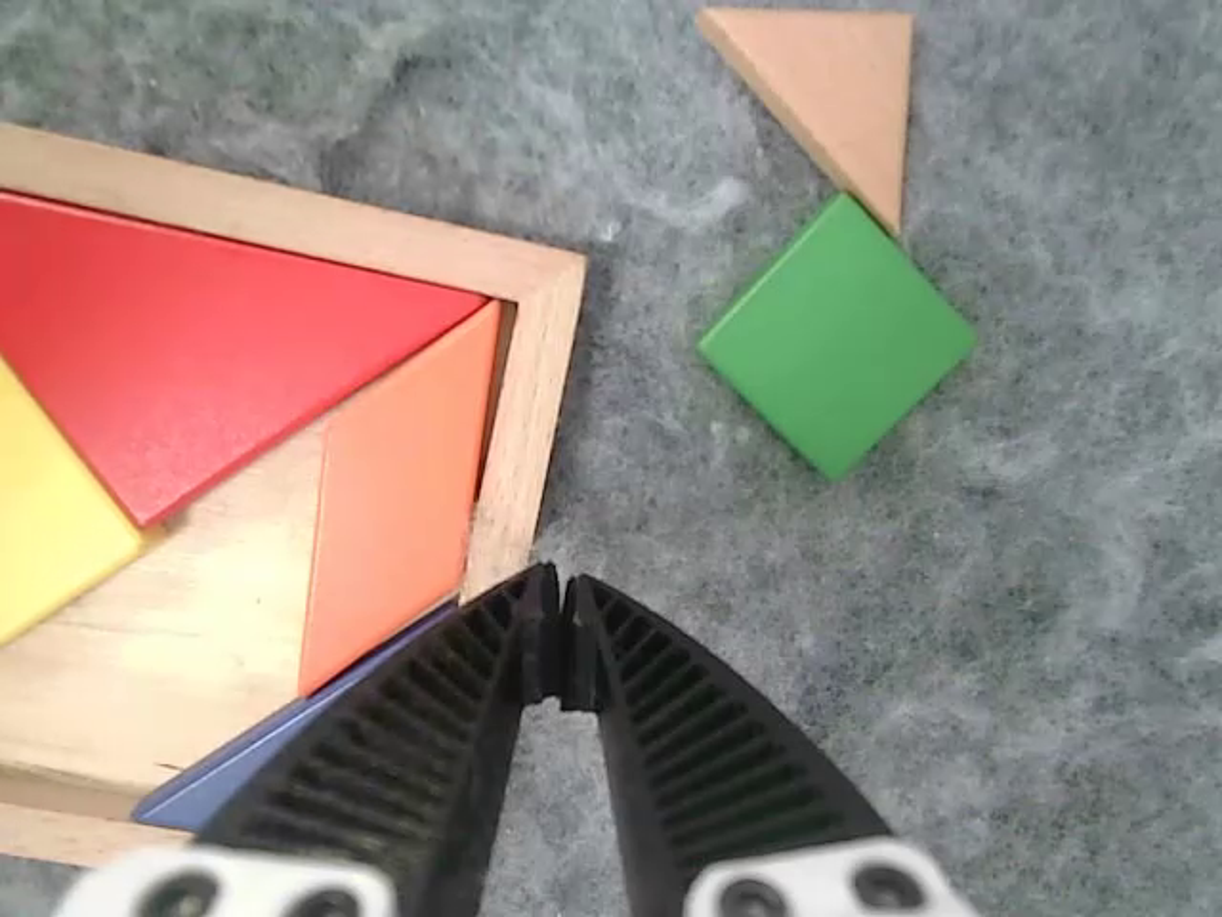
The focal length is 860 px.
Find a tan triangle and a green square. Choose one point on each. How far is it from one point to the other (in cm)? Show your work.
Tan triangle: pixel (829, 71), depth ~ 14.2 cm
Green square: pixel (842, 335), depth ~ 14.9 cm
Offset across the image ~ 4.2 cm
Depth offset = 14.9 - 14.2 = 0.7 cm
Total distance = sqrt(offset across the image**2 + depth offset**2) = sqrt(4.2**2 + 0.7**2) = 4.3 cm
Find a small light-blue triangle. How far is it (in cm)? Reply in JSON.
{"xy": [193, 797], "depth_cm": 15.5}
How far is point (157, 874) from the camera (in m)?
0.072
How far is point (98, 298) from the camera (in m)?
0.138
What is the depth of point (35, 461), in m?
0.140
